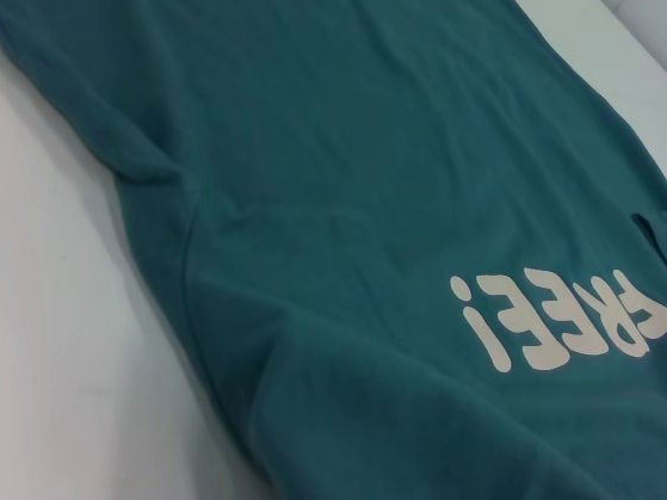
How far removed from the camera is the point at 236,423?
8.65 inches

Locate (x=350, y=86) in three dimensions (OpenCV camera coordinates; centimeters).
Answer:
(0.9, -9.2, 40.9)

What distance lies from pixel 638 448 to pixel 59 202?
0.852 ft

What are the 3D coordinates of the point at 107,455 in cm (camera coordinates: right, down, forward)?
(-6.1, 5.5, 19.8)

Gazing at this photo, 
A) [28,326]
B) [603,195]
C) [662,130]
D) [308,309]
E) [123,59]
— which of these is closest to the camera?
[28,326]

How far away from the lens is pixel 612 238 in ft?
1.522

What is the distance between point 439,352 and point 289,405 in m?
0.101

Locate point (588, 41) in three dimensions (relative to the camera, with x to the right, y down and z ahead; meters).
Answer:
(0.273, -0.224, 0.779)

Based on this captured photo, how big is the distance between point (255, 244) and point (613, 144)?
0.402 metres

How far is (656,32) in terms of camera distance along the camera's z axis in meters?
0.909

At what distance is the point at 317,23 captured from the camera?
1.443 ft

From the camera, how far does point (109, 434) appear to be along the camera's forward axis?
0.664ft

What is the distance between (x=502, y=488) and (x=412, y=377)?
1.71 inches

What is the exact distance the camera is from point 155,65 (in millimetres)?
312

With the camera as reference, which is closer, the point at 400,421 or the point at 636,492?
the point at 400,421

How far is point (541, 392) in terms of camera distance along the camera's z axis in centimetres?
31.6

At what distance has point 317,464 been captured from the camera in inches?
8.09

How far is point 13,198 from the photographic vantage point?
23.8cm

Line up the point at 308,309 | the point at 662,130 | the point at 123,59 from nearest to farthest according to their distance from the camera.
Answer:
the point at 308,309 < the point at 123,59 < the point at 662,130

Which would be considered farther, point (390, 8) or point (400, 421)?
point (390, 8)

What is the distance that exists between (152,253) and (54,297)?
0.121 feet

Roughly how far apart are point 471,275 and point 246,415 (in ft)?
0.546
